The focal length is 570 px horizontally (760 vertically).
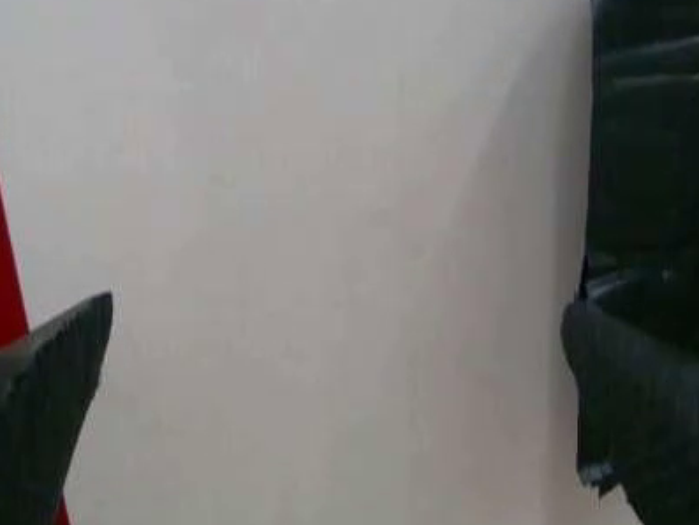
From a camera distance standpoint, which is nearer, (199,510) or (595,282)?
(595,282)

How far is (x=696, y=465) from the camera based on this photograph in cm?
8.8

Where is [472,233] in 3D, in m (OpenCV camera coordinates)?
(0.099, -0.017, 0.477)

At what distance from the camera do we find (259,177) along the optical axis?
0.462m

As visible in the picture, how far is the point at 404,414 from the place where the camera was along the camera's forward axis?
1.667 feet

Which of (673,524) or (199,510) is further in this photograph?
(199,510)

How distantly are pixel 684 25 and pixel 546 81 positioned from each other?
0.286ft

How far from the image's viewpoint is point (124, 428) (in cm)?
50.6

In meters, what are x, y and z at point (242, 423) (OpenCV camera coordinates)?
(-0.097, 0.110, 0.506)

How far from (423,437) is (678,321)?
20.9 cm

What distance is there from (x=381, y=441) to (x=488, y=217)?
0.173m

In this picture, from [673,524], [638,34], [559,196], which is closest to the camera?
[673,524]

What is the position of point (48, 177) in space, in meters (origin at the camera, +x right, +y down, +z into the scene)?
(-0.251, -0.054, 0.456)

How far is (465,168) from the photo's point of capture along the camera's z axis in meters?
0.466

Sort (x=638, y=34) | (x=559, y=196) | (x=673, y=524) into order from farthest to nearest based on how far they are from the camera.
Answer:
(x=559, y=196), (x=638, y=34), (x=673, y=524)

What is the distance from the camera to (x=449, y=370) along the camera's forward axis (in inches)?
19.71

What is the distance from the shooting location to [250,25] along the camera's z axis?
43.8 centimetres

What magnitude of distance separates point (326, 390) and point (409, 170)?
15.9cm

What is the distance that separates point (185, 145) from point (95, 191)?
83 millimetres

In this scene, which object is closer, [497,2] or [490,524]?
[497,2]

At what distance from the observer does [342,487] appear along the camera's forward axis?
52.2 centimetres

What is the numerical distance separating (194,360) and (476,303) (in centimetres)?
24.5

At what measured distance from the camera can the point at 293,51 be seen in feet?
1.455
